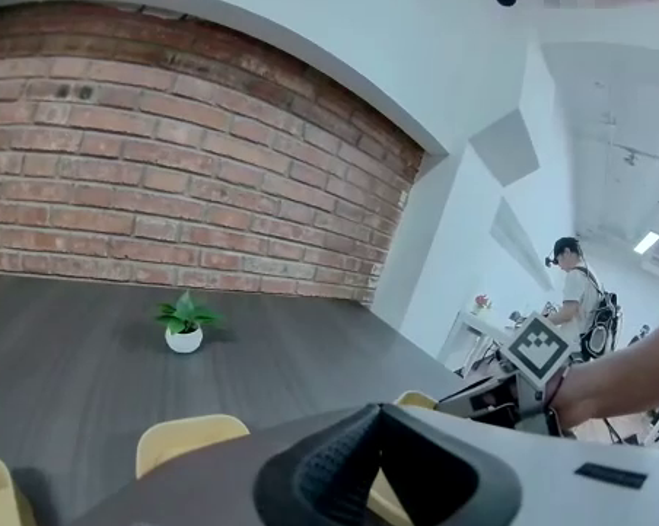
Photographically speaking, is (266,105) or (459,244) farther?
(459,244)

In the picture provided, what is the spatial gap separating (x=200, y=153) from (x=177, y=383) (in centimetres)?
52.0

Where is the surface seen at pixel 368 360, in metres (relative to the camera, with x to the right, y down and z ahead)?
(0.085, 0.228, 0.472)

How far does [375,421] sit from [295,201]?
0.655 meters

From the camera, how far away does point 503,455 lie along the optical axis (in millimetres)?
37

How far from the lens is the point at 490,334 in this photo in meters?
1.116

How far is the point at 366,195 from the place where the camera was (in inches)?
30.70

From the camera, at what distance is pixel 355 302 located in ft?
2.854

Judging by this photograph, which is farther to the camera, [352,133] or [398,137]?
[398,137]

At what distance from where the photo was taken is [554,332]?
150 mm

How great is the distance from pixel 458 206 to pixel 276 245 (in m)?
0.660

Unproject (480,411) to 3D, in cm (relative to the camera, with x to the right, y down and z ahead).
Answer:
(17.2, 17.3, 18.1)

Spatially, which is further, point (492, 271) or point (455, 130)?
point (492, 271)

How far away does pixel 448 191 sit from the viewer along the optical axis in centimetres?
70.3

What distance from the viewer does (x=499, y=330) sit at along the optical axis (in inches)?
42.81

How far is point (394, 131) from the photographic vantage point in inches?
29.35

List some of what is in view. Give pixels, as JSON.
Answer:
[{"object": "person", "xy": [578, 286]}, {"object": "brick wall", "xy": [127, 155]}]

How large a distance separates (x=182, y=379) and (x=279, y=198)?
0.514 meters
